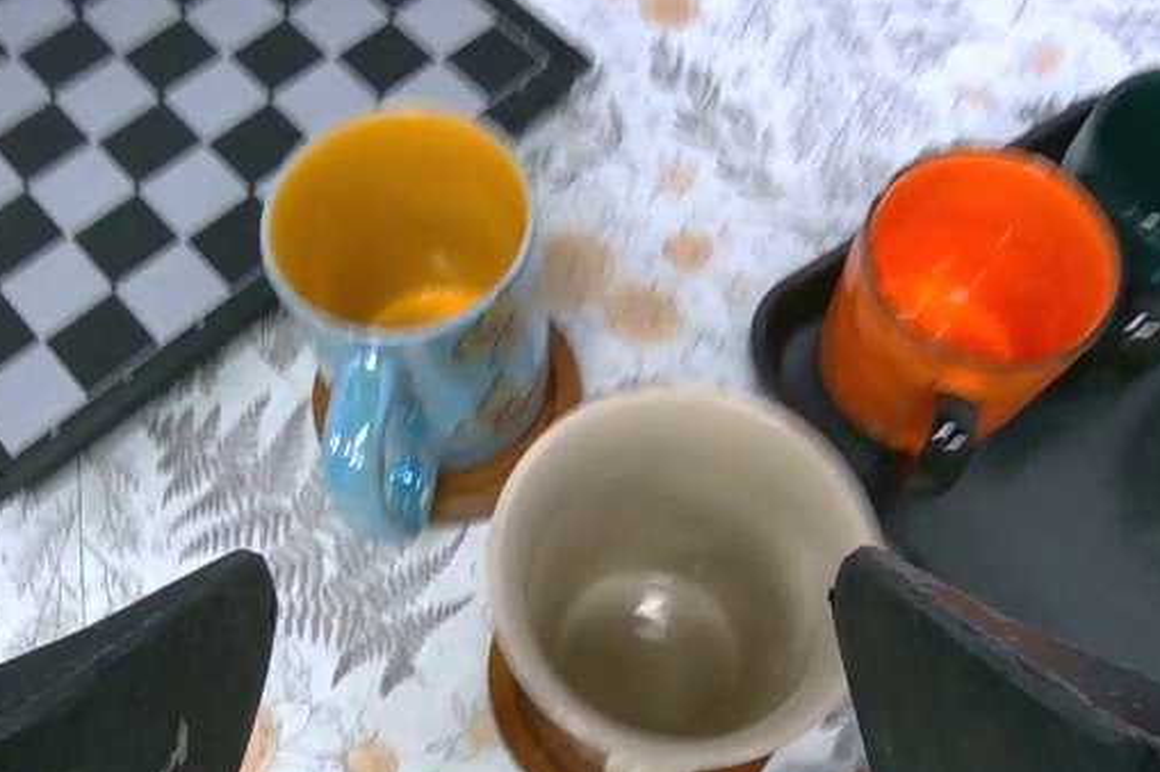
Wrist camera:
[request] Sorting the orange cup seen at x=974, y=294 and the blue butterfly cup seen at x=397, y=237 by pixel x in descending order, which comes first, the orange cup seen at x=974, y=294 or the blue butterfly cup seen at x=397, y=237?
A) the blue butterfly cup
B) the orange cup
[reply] B) the orange cup
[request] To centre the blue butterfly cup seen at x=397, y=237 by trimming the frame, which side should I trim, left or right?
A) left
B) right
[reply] B) right
